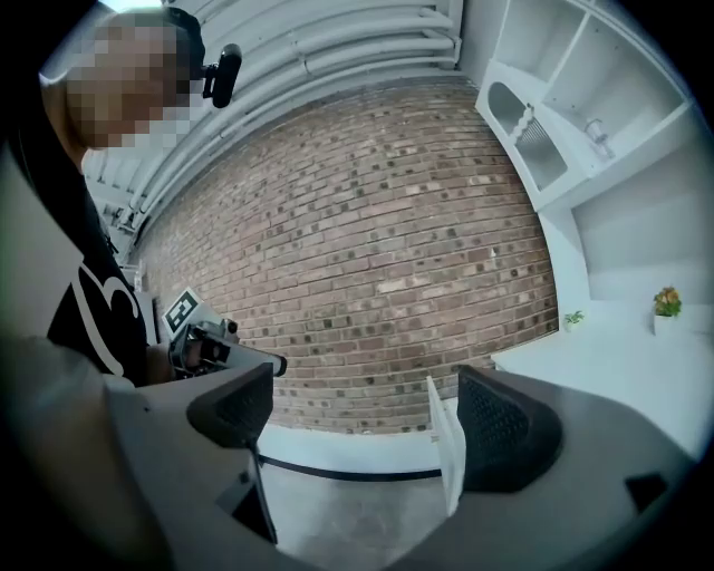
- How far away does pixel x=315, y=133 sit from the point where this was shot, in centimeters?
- approx. 82.7 cm
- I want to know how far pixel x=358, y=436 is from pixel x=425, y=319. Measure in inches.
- approx. 27.6 in
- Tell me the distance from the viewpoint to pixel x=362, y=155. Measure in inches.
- approx. 29.9 in
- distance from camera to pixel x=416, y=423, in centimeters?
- approx. 65.7 cm
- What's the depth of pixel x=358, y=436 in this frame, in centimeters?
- approx. 70.1 cm
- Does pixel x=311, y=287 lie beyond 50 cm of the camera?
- yes
